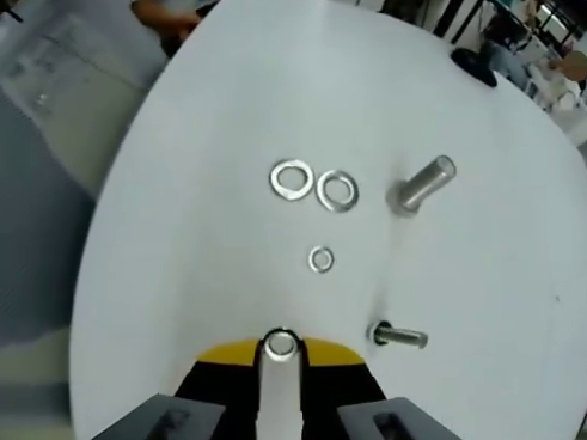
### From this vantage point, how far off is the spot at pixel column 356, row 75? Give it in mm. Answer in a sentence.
Along the camera's viewing axis, the spot at pixel column 356, row 75 is 251mm out.

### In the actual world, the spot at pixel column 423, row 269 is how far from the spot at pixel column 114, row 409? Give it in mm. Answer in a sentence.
Measured in 3D, the distance from the spot at pixel column 423, row 269 to the spot at pixel column 114, row 409 is 281mm.

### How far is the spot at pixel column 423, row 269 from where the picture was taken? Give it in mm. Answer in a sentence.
The estimated depth of the spot at pixel column 423, row 269 from the camera is 188mm.

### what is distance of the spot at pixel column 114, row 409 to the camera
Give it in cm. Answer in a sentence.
The spot at pixel column 114, row 409 sits 12.0cm from the camera.

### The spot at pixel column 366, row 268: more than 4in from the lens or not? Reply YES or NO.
YES

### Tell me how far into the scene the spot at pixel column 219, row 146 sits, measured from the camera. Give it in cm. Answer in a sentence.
The z-distance from the camera to the spot at pixel column 219, row 146 is 20.1cm.

